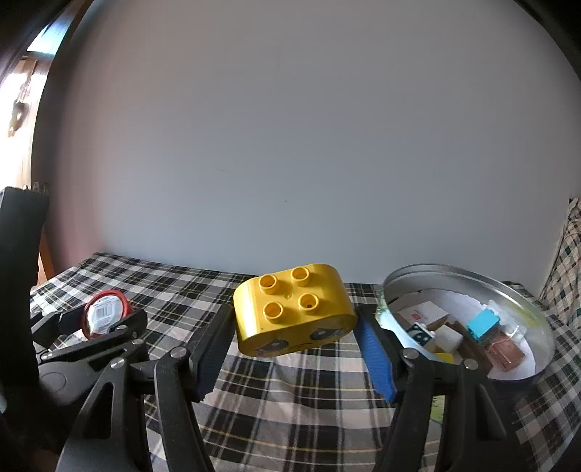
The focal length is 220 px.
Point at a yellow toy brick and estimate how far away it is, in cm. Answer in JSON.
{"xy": [297, 308], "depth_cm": 8.4}
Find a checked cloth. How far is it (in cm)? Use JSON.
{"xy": [307, 410], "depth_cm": 15.5}
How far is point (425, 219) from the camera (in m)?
0.34
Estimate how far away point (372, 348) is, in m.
0.08
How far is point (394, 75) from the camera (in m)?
0.26
